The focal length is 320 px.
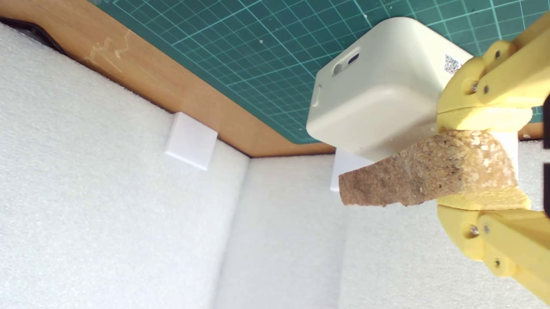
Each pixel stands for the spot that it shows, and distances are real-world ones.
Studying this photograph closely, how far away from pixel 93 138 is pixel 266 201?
0.896ft

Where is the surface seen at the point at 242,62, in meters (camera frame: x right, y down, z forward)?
(-0.023, -0.099, 0.316)

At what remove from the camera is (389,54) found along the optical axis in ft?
0.703

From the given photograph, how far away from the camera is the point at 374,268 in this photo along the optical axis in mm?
384

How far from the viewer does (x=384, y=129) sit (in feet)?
0.822

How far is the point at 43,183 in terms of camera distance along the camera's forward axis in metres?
0.356

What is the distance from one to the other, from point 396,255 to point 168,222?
0.310 metres

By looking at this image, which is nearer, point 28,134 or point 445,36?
point 445,36

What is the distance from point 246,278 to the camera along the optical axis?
1.663 ft

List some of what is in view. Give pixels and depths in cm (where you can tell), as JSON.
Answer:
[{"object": "bread", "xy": [425, 174]}, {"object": "white block", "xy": [378, 89], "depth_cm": 21.3}]

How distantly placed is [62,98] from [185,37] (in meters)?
0.180

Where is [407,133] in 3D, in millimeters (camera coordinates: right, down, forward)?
(109, -22, 247)

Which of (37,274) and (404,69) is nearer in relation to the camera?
(404,69)

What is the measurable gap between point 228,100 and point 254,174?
202 mm

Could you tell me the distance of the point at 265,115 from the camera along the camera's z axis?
1.359ft

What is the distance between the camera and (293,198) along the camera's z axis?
0.504 meters

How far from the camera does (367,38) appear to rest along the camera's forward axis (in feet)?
0.786

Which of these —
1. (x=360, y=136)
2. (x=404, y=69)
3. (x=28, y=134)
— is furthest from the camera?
(x=28, y=134)
